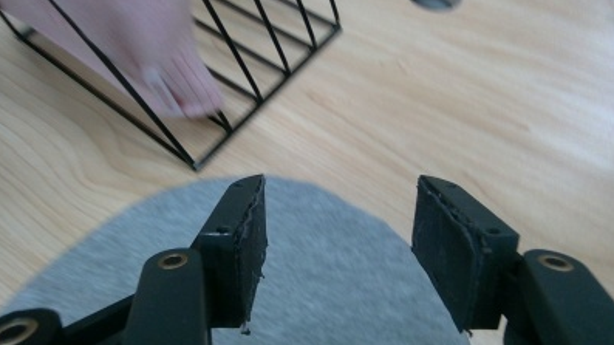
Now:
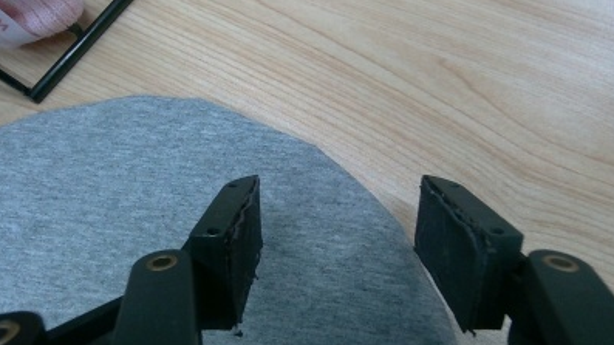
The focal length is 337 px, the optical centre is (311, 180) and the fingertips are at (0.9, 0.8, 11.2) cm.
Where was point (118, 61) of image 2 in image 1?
[251, 149]
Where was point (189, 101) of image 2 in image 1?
[301, 182]
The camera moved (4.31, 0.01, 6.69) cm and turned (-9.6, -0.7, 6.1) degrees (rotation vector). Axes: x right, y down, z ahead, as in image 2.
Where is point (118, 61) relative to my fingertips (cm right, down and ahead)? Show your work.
Same point in image 1: (251, 149)
Lens distortion: small
With the camera's turn undone = (251, 149) rotated by (9.6, 0.7, -6.1) degrees = (248, 97)
Parallax in x = 248 - 118 = 130 px
Pixels from centre = 248 - 311 = -63 px
Depth = (focal length * move right - pixels from centre * move ahead) / parallax = (337 * 4.31 - (-63) * 6.69) / 130 = (1452.47 - (-421.47)) / 130 = 1873.94 / 130 = 14.4 cm
Right of the camera = (x - centre x) * depth / focal length = (118 - 311) * 14.4 / 337 = -8.2 cm
Down from the camera = (y - centre y) * depth / focal length = (61 - 180) * 14.4 / 337 = -5.1 cm
Offset = (right, down, depth) - fingertips = (-8.2, -5.1, 14.4) - (0.9, 0.8, 11.2) = (-9.1, -5.9, 3.2) cm
Between the fingers? no
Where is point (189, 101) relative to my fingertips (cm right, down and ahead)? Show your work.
Same point in image 1: (301, 182)
Lens distortion: small
With the camera's turn undone = (301, 182) rotated by (9.6, 0.7, -6.1) degrees = (302, 126)
Parallax in x = 302 - 189 = 113 px
Pixels from centre = 302 - 311 = -9 px
Depth = (focal length * move right - pixels from centre * move ahead) / parallax = (337 * 4.31 - (-9) * 6.69) / 113 = (1452.47 - (-60.21)) / 113 = 1512.68 / 113 = 13.4 cm
Right of the camera = (x - centre x) * depth / focal length = (189 - 311) * 13.4 / 337 = -4.9 cm
Down from the camera = (y - centre y) * depth / focal length = (101 - 180) * 13.4 / 337 = -3.1 cm
Offset = (right, down, depth) - fingertips = (-4.9, -3.1, 13.4) - (0.9, 0.8, 11.2) = (-5.8, -3.9, 2.2) cm
Between the fingers? no
